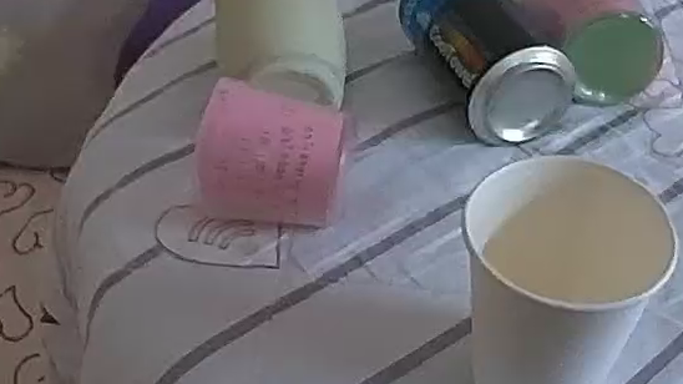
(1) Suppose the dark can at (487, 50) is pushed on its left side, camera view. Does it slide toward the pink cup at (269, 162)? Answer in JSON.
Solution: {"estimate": "no"}
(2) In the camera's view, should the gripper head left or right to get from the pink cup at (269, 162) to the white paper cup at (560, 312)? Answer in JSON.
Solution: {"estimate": "right"}
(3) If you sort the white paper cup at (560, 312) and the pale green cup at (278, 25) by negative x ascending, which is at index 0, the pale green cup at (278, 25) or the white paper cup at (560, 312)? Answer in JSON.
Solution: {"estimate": "the white paper cup"}
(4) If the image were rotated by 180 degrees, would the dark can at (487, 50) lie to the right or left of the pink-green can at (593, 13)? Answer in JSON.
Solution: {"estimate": "right"}
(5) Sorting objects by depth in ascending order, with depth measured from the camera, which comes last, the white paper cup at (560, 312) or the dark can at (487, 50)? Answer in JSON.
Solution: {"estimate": "the dark can"}
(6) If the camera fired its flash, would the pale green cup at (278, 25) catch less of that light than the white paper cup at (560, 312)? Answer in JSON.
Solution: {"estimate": "yes"}
